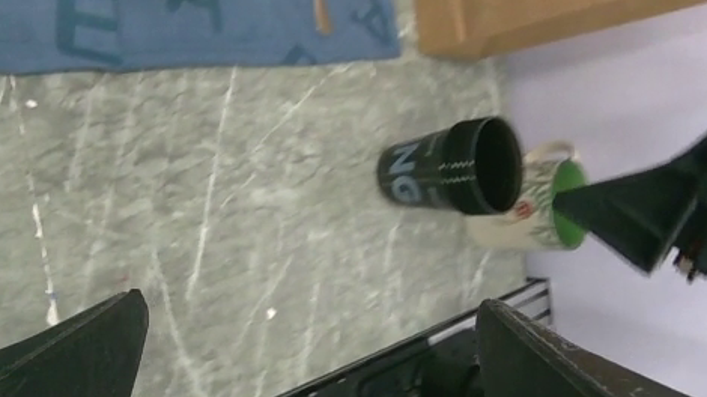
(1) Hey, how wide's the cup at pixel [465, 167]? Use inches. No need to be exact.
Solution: 3 inches
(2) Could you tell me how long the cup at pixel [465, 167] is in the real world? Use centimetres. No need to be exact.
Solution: 14 centimetres
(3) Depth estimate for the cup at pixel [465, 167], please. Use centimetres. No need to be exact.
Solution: 50 centimetres
